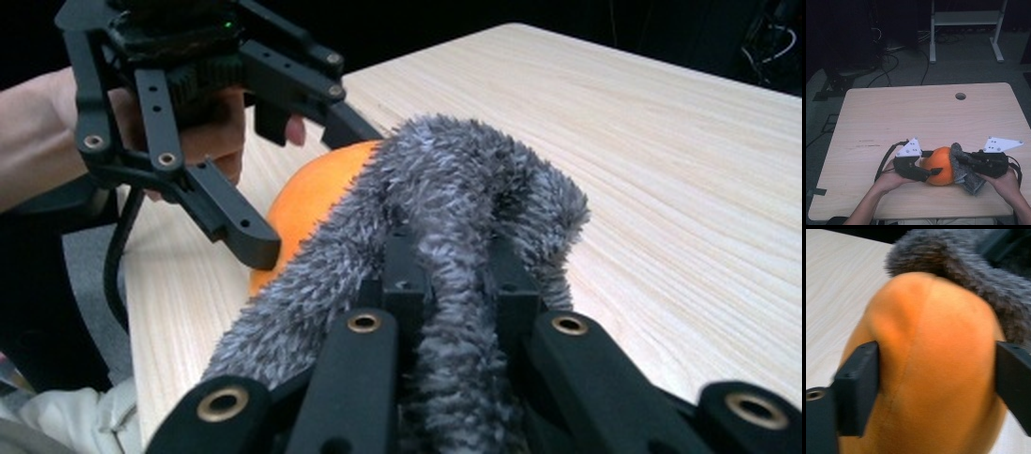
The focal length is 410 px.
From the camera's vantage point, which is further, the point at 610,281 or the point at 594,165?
the point at 594,165

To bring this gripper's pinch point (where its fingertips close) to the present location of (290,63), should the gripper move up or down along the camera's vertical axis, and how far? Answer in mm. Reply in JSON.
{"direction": "up", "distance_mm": 80}

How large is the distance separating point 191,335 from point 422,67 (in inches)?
17.33

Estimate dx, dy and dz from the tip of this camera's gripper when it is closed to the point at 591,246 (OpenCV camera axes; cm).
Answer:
(12.1, 0.7, 16.7)

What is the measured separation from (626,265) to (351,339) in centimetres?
25.2

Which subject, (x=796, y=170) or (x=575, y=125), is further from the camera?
(x=575, y=125)

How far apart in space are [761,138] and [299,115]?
389 millimetres

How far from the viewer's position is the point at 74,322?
1.335ft

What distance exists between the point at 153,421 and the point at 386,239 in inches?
8.27

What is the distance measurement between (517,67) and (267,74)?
0.42 m

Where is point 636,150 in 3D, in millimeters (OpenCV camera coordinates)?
(206, -67, 358)

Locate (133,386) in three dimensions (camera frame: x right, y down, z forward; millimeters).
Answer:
(-215, 129, 328)

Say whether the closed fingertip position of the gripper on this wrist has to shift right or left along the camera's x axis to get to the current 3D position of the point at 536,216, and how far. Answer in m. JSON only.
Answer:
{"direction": "right", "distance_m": 0.021}

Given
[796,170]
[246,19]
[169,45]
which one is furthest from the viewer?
[796,170]

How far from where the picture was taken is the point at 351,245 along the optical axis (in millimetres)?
86

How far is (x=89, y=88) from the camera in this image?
144 mm

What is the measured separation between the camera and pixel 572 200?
92 millimetres

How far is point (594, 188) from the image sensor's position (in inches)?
12.78

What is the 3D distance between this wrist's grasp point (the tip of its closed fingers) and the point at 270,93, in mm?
123

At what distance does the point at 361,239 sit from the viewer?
0.285 ft

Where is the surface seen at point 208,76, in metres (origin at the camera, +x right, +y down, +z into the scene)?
(-0.085, -0.067, 0.181)

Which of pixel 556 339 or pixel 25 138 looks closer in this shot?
pixel 556 339

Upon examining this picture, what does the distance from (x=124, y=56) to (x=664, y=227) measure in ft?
1.06

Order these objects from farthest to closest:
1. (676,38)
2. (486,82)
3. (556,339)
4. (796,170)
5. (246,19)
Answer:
(676,38), (486,82), (796,170), (246,19), (556,339)

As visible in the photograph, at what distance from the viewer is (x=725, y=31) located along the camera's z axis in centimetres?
124.0

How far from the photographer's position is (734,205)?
0.965 feet

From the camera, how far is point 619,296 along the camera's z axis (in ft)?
0.81
